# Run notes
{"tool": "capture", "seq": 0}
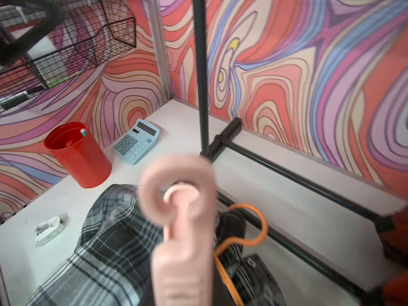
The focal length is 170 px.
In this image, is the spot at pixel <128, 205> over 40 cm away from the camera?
no
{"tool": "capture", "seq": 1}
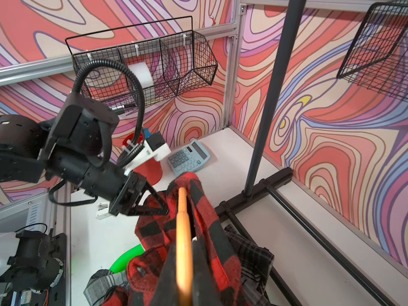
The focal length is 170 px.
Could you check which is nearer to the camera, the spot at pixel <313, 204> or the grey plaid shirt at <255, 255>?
The closer one is the grey plaid shirt at <255, 255>.
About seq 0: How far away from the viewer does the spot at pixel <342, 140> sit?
Somewhere near 50.0 cm.
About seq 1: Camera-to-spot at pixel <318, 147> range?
Approximately 56.6 cm.
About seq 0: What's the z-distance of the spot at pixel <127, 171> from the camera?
Close to 51.5 cm.
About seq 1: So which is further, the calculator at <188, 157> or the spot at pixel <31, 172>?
The farther one is the calculator at <188, 157>.
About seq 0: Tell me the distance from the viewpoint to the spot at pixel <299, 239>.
Depth: 39.1 cm.
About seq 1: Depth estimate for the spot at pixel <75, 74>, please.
Approximately 42.4 cm.
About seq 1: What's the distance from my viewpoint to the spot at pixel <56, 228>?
48.0 cm.
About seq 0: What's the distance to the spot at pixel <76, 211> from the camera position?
Maybe 43.2 cm.
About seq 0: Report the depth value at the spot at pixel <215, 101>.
Roughly 69.3 cm.
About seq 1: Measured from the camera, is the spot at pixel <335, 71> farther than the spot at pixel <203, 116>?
no
